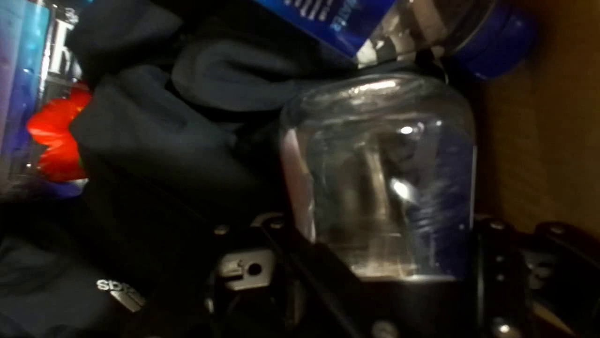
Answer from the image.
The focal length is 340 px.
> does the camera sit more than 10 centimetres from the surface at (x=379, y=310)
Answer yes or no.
no
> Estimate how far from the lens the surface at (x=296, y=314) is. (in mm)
~102 millimetres
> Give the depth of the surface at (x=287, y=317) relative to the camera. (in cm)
~10.3 centimetres
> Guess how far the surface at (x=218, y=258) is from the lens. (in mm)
~104 millimetres
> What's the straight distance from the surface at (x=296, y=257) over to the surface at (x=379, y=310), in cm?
~2.9 centimetres
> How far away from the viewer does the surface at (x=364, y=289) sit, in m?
~0.083 metres
